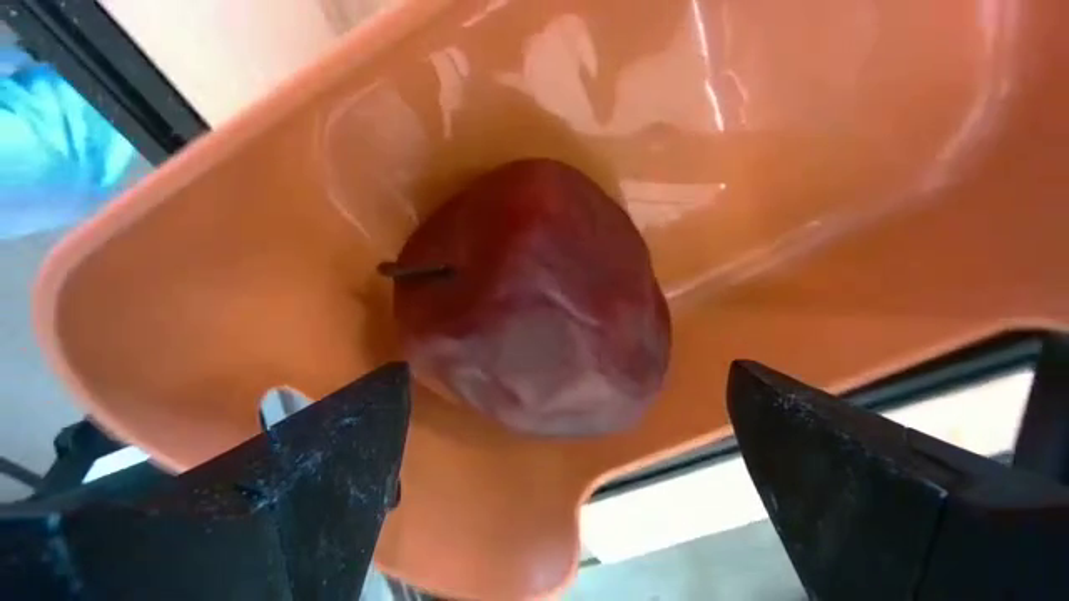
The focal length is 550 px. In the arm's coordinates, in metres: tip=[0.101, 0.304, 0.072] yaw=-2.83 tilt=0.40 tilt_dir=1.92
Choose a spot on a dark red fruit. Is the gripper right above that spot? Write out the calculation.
Dark red fruit: at (533, 299)
Spot straight below the gripper: (577, 324)
Error right in the picture ≈ -0.010 m
Error up in the picture ≈ 0.006 m
Picture right, in the arm's axes = (cos(yaw), sin(yaw)) = (cos(-2.83), sin(-2.83)) = (-0.952, -0.307)
Picture up, in the arm's axes = (-sin(yaw), cos(yaw)) = (0.307, -0.952)
Move = error right × picture right + error up × picture up = -0.010 × (-0.952, -0.307) + 0.006 × (0.307, -0.952) = (0.011, -0.003) m
Goal = tip + move = (0.101, 0.304) + (0.011, -0.003) = (0.112, 0.301) m
Length of the move = √(0.011² + (-0.003)²) = 0.011 m
Lined up (within 0.02 m)? 0.011 < 0.02, so yes
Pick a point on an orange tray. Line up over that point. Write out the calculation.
Orange tray: at (217, 286)
Spot straight below the gripper: (577, 324)
Error right in the picture ≈ -0.076 m
Error up in the picture ≈ 0.013 m
Picture right, in the arm's axes = (cos(yaw), sin(yaw)) = (cos(-2.83), sin(-2.83)) = (-0.952, -0.307)
Picture up, in the arm's axes = (-sin(yaw), cos(yaw)) = (0.307, -0.952)
Move = error right × picture right + error up × picture up = -0.076 × (-0.952, -0.307) + 0.013 × (0.307, -0.952) = (0.076, 0.011) m
Goal = tip + move = (0.101, 0.304) + (0.076, 0.011) = (0.177, 0.315) m
Length of the move = √(0.076² + 0.011²) = 0.077 m
Lined up to begin with (within 0.02 m)? 0.077 ≥ 0.02, so no
